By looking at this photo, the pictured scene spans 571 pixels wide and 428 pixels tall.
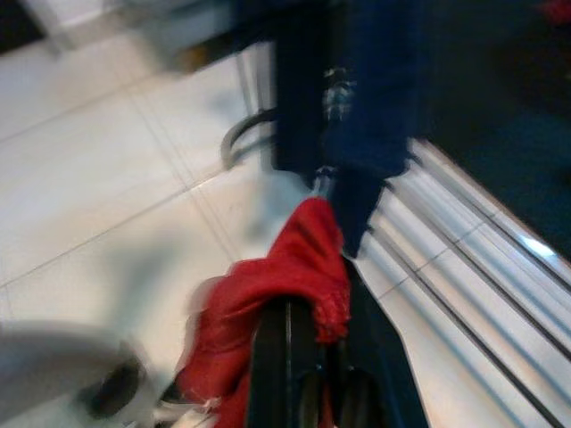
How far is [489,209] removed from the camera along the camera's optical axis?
34.09 inches

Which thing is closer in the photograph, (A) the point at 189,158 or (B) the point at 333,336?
(B) the point at 333,336

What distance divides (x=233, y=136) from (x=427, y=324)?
63.1cm

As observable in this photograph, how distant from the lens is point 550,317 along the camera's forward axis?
0.739 meters

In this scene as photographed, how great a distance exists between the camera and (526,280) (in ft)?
2.540

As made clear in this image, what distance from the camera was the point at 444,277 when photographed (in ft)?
2.624

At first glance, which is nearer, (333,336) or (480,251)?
(333,336)

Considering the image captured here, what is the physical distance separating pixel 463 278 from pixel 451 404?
258 mm

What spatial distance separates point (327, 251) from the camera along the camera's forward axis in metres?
0.079

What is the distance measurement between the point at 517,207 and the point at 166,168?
93.2 centimetres

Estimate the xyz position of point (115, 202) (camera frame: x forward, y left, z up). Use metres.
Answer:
(0.987, 0.464, 0.020)

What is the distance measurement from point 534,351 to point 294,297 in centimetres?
85.1

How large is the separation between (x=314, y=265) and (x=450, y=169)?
3.140ft

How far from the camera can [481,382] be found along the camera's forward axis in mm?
703

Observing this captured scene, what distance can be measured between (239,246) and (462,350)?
0.543 metres

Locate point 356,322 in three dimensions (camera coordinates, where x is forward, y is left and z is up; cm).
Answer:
(6.9, -1.4, -2.2)

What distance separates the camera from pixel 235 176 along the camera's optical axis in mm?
1002

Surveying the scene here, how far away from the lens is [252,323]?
79 mm

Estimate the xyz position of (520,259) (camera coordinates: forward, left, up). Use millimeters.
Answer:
(796, -526, -111)

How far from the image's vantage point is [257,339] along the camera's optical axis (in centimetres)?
7.0

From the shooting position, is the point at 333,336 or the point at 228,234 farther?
the point at 228,234
